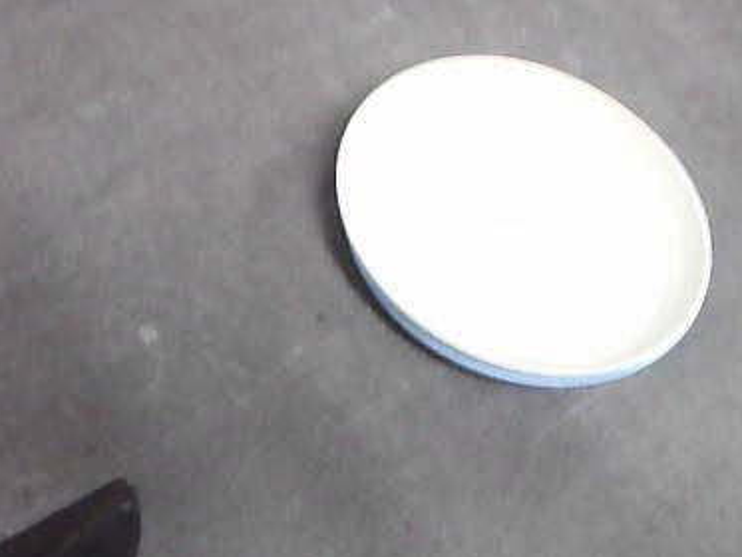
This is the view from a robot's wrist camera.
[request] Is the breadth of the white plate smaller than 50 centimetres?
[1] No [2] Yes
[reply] 2
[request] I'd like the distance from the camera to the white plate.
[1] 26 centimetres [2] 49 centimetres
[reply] 2
